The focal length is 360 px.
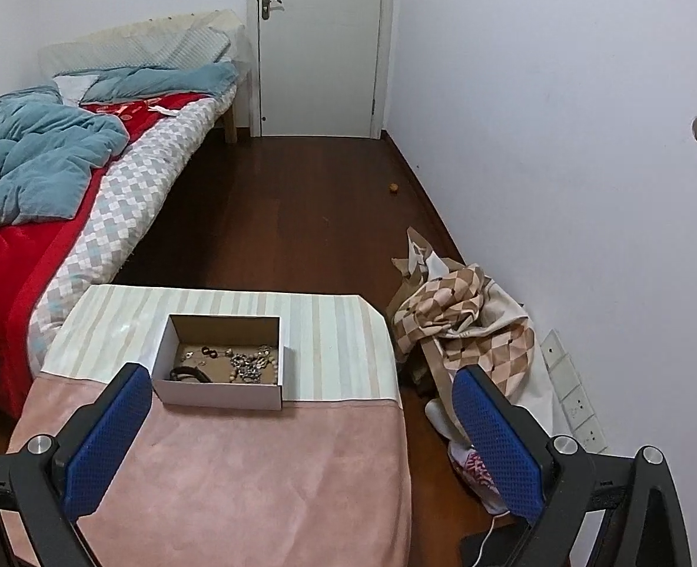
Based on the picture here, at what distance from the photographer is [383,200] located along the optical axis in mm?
1814

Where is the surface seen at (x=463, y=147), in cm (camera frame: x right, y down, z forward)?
(46.5, -52.4, 131.0)

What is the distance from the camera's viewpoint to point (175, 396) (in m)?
0.442

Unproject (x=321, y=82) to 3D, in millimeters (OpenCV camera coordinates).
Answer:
(-146, -1325, 2139)

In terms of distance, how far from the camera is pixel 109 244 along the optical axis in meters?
0.691

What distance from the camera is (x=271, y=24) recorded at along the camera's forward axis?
181.2 centimetres

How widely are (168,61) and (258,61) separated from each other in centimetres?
58.7

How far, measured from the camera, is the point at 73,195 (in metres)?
0.689

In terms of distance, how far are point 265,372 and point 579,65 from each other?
0.941 meters

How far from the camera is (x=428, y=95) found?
1585 millimetres

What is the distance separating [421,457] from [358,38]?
229.3 cm

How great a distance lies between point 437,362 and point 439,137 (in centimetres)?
111.0

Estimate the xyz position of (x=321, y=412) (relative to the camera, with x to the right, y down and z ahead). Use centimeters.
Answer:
(-3.5, 18.1, 48.9)

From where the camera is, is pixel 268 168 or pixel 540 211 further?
pixel 268 168

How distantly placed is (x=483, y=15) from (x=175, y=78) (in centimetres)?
154.3

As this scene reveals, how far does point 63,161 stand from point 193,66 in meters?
1.460

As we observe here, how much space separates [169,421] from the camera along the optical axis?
17.23 inches

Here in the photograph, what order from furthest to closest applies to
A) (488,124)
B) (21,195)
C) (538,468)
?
1. (488,124)
2. (21,195)
3. (538,468)

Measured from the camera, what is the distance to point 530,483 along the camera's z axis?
0.230 feet

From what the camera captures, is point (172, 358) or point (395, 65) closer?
point (172, 358)

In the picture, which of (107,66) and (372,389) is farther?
(107,66)

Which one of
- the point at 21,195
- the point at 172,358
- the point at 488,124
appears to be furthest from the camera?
the point at 488,124

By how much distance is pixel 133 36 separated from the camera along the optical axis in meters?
1.600
